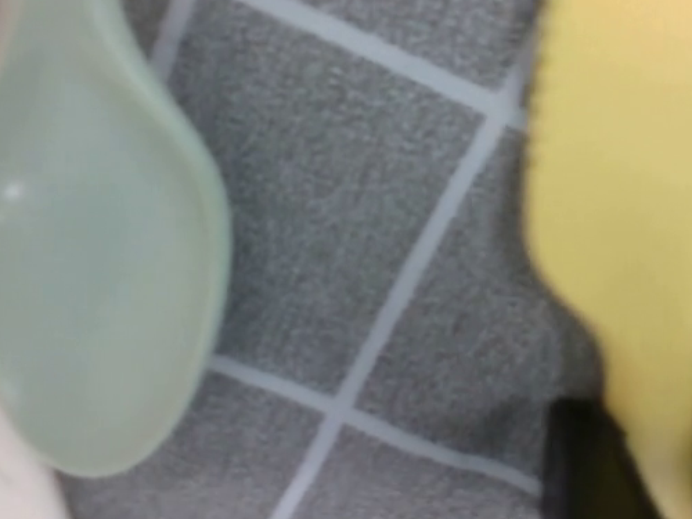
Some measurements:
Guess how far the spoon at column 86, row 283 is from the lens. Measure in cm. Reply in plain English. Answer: 10.8 cm or so.
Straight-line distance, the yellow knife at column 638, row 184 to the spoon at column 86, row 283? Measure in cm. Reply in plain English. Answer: Close to 7.0 cm.
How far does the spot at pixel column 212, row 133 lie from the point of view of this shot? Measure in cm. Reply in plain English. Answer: Depth: 10.6 cm.
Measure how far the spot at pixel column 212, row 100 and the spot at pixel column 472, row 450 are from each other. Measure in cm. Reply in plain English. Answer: Just about 6.3 cm.
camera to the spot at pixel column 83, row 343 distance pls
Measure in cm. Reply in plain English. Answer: Somewhere near 11.1 cm.
